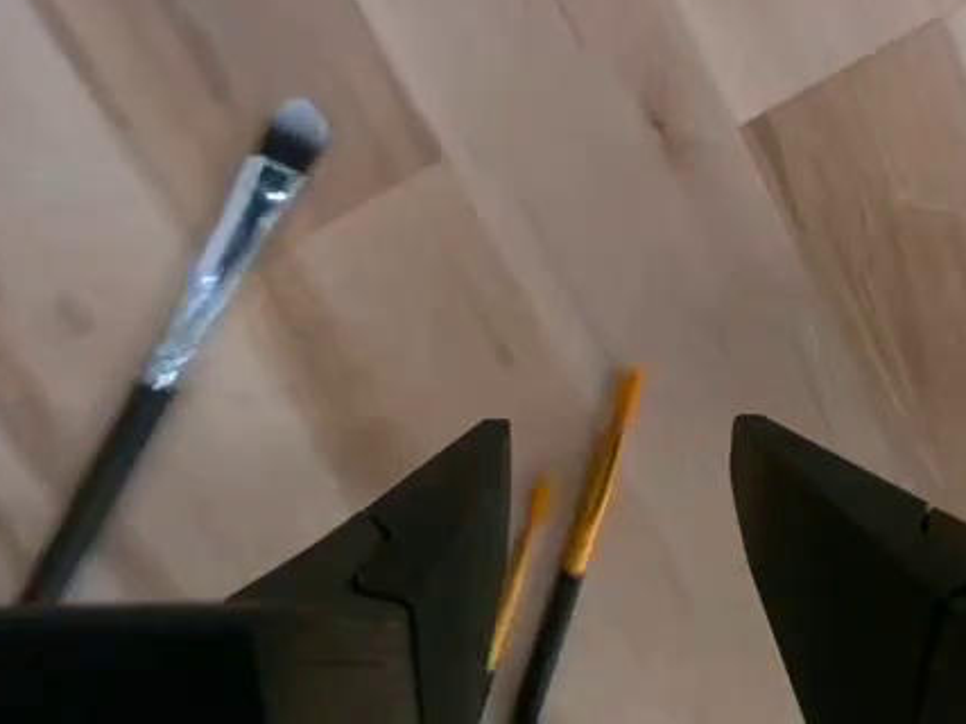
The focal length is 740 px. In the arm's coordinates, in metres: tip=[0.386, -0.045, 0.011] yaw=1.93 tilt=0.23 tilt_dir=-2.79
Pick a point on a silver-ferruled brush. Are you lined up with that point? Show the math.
Silver-ferruled brush: pixel (197, 317)
Going straight down, the gripper lands at: (624, 407)
Error right in the picture ≈ -0.072 m
Error up in the picture ≈ 0.016 m
Picture right, in the arm's axes = (cos(yaw), sin(yaw)) = (cos(1.93), sin(1.93)) = (-0.352, 0.936)
Picture up, in the arm's axes = (-sin(yaw), cos(yaw)) = (-0.936, -0.352)
Move = error right × picture right + error up × picture up = -0.072 × (-0.352, 0.936) + 0.016 × (-0.936, -0.352) = (0.010, -0.073) m
Goal = tip + move = (0.386, -0.045) + (0.010, -0.073) = (0.396, -0.118) m
Length of the move = √(0.010² + (-0.073)²) = 0.074 m
Lined up (within 0.02 m)? 0.074 ≥ 0.02, so no
